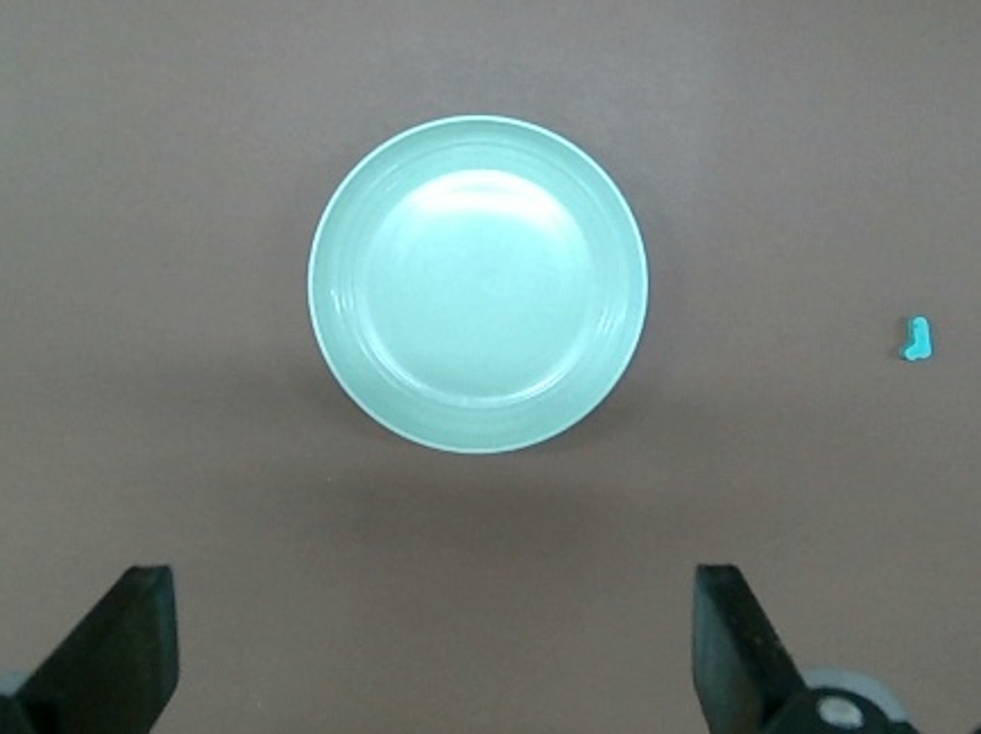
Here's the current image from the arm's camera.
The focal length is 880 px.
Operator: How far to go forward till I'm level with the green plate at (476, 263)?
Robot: About 36.9 centimeters.
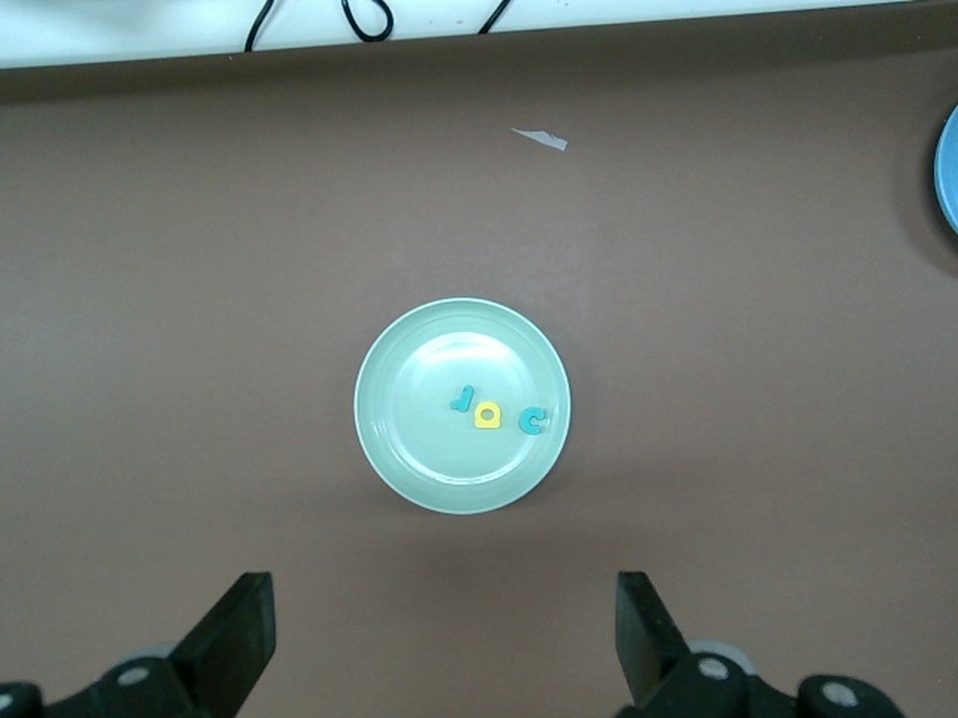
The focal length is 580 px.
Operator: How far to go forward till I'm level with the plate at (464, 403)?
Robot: About 38.1 centimeters.
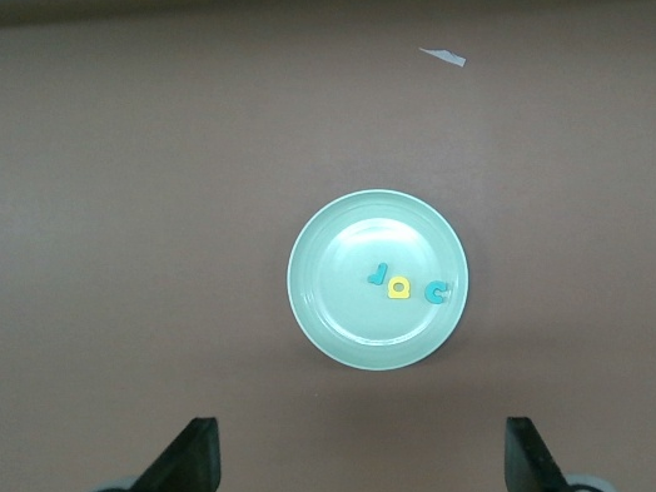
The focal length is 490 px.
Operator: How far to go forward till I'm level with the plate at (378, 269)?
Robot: About 38.3 centimeters.
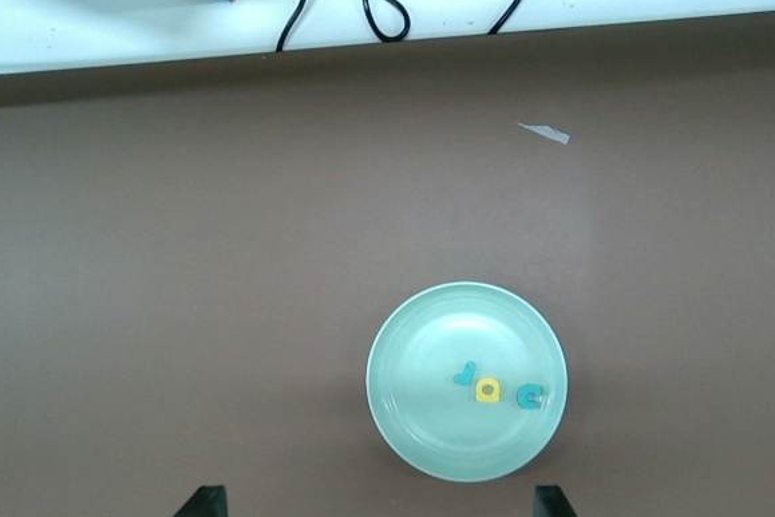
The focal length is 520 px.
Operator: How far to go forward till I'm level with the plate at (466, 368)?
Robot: About 36.1 centimeters.
